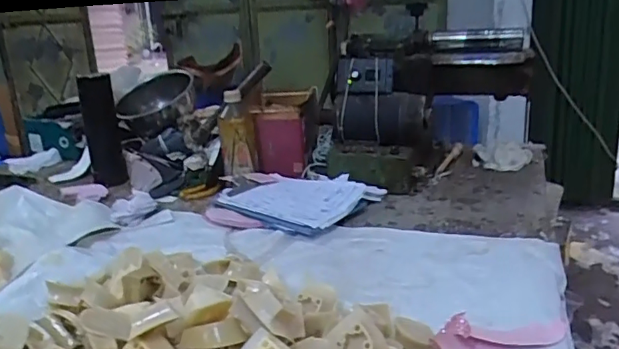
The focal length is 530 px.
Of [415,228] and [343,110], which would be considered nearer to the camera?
[415,228]

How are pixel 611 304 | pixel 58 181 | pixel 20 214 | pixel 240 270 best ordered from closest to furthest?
1. pixel 240 270
2. pixel 20 214
3. pixel 58 181
4. pixel 611 304

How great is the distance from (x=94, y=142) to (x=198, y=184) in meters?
0.22

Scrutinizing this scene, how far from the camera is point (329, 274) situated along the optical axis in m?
0.65

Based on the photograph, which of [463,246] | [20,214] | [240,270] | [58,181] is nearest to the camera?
[240,270]

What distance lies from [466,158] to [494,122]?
1.44 meters

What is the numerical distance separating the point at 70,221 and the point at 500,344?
684mm

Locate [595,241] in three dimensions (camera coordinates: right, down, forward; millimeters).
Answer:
(1170, 274, 2168)

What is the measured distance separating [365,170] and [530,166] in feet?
1.14

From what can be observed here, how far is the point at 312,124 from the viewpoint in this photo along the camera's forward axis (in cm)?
101.7

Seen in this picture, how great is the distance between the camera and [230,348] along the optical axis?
1.330ft

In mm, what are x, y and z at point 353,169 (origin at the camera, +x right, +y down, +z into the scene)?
(75, -8, 895)

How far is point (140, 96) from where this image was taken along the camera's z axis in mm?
1163

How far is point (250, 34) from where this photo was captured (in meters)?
2.49

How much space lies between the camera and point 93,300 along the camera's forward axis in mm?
501

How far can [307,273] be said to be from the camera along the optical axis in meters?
0.65

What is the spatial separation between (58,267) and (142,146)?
49.5 cm

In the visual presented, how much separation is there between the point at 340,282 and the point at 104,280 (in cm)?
27.4

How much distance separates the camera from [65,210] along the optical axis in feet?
3.01

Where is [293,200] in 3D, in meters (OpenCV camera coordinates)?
(-0.024, 0.040, 0.825)

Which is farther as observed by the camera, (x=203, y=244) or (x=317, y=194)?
(x=317, y=194)

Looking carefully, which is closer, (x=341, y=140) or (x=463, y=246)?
(x=463, y=246)

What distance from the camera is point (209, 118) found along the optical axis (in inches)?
42.56
